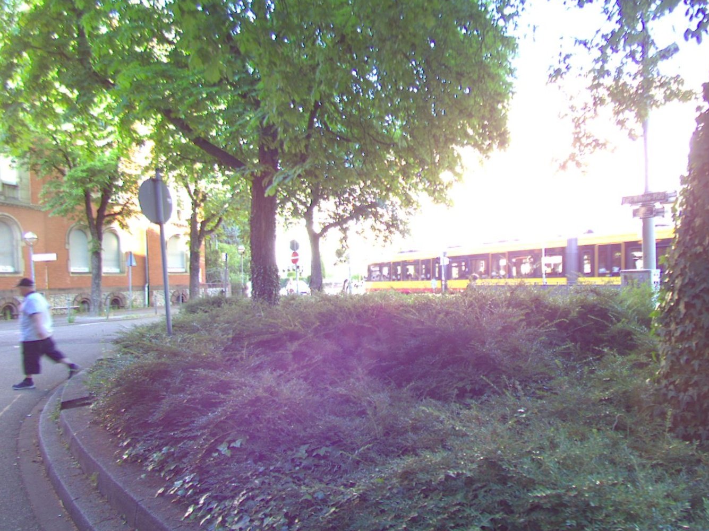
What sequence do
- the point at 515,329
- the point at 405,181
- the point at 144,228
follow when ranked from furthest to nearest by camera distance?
the point at 144,228 > the point at 405,181 > the point at 515,329

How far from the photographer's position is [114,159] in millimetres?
24170

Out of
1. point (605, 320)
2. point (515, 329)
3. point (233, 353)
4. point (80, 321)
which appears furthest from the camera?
point (80, 321)

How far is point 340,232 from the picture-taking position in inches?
920

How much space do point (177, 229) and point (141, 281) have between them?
13.6 ft

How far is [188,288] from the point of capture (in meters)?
36.0

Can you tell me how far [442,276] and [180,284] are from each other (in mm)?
17072

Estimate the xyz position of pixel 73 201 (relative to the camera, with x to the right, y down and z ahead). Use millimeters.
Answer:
(-12371, -2729, 24753)

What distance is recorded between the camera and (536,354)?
15.9ft

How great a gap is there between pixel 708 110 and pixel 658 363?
6.82 ft

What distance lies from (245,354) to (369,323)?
137cm

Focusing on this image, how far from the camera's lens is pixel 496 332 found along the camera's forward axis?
503 cm

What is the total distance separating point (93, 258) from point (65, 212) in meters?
7.08

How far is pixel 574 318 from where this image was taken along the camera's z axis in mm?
6063

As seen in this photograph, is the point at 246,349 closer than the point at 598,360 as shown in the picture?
No

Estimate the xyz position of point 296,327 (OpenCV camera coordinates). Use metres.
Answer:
(-0.56, 0.59, 5.28)

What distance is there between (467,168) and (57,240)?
25381 mm

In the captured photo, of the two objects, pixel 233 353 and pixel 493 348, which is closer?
pixel 493 348

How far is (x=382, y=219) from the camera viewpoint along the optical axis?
76.6ft

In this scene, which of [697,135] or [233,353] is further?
[233,353]

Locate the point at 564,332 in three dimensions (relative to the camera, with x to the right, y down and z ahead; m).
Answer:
(2.41, 0.75, 5.86)

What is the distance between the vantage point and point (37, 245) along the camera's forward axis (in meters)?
27.3

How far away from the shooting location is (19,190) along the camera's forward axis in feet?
87.3
